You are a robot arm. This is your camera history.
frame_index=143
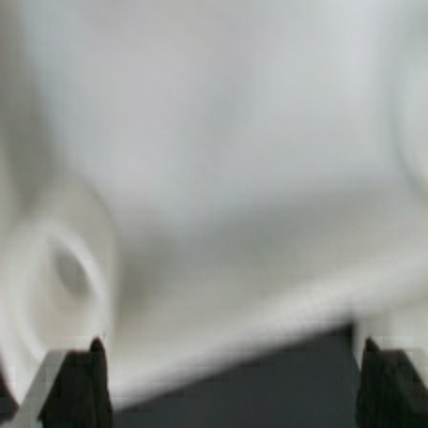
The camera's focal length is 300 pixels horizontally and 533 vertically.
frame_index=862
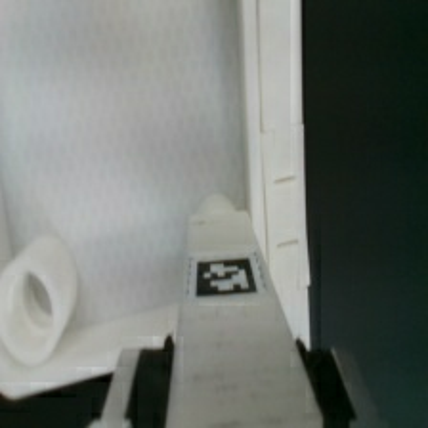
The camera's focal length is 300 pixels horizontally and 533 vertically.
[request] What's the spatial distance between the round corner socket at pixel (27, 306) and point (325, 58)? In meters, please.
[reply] 0.190
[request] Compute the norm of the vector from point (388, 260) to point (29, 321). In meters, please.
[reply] 0.218
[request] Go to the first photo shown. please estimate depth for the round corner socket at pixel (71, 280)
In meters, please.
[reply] 0.140
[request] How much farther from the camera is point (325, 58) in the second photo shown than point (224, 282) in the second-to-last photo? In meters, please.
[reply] 0.028
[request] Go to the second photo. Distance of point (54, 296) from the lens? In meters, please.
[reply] 0.159
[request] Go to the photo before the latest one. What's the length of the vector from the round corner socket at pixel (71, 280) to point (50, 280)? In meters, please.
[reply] 0.009
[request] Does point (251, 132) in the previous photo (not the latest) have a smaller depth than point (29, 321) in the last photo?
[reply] yes
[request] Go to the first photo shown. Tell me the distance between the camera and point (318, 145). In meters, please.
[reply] 0.140
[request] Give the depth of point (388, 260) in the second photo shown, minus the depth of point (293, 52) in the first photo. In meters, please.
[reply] 0.064
